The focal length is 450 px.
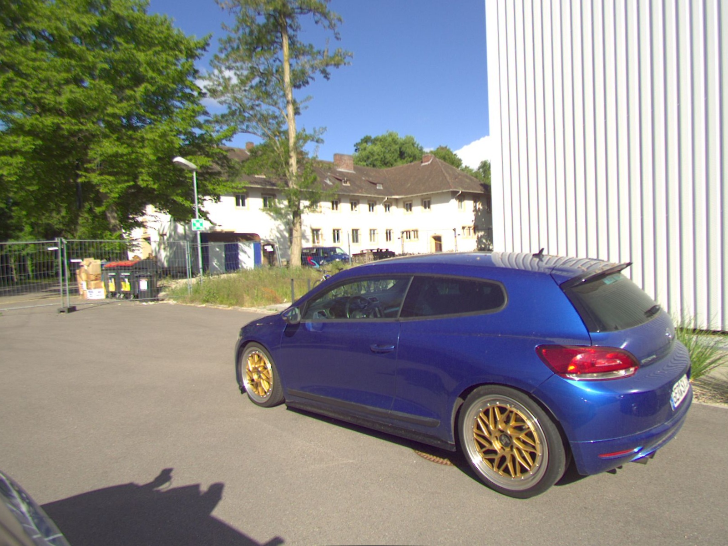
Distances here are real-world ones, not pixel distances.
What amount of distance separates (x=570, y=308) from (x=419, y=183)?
52064 millimetres

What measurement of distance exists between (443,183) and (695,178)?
45.2m

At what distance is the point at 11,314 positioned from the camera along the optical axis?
1276cm

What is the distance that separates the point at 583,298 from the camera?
8.03 feet

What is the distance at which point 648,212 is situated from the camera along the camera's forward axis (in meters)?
6.08

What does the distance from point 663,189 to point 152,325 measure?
30.2ft

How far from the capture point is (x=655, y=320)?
8.17ft

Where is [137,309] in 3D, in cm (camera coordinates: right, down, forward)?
(-642, 99, 1306)

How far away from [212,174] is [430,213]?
104ft

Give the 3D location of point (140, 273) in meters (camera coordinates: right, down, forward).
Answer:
(-7.67, 0.02, 15.85)

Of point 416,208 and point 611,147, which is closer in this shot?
point 611,147

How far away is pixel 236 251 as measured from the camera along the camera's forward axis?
27.9 metres

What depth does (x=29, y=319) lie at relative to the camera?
1121cm

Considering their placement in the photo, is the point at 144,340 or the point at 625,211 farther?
the point at 144,340

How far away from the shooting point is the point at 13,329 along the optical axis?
967cm

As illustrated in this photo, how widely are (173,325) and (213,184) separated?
16309mm

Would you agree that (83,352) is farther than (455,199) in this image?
No

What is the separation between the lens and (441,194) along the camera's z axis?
50056 mm

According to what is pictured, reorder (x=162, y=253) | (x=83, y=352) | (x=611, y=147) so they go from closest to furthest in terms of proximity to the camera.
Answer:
(x=611, y=147), (x=83, y=352), (x=162, y=253)

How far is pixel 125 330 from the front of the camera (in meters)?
8.82

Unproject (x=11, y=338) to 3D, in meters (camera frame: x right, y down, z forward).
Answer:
(-6.28, 1.12, 8.28)

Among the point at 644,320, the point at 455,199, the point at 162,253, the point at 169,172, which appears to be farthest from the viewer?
the point at 455,199

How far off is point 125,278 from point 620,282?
56.6 feet
